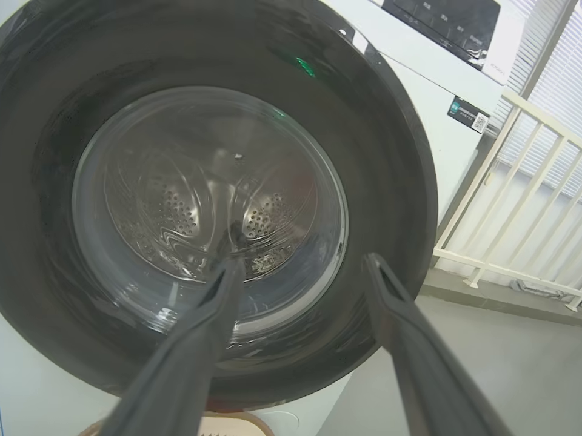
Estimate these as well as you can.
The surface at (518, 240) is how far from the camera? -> 171 cm.
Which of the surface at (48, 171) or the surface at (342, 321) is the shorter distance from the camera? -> The surface at (48, 171).
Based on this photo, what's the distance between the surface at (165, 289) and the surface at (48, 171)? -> 19 cm.
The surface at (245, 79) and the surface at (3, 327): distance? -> 41 cm.
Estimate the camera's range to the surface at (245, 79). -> 29 cm.
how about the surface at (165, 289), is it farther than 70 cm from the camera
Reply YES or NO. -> NO.
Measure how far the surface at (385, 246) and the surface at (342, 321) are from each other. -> 13 cm.
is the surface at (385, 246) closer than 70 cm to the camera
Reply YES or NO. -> YES.
